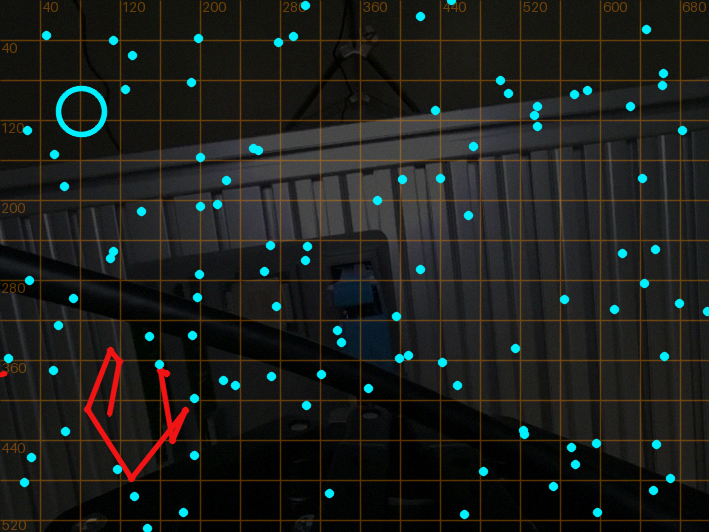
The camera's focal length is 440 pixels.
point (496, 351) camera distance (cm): 34.3
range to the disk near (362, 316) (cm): 18.3
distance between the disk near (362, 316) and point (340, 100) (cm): 101.2
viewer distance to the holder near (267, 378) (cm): 34.3
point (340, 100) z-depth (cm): 109.1
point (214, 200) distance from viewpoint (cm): 34.2
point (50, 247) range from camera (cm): 34.6
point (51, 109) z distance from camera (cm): 117.6
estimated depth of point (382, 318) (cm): 18.1
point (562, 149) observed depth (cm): 32.9
